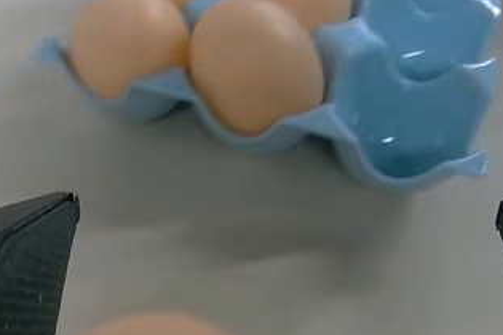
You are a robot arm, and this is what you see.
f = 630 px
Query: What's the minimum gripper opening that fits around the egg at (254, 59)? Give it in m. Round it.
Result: I'd say 0.04 meters.
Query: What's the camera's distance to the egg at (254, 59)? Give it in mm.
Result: Estimated at 178 millimeters.
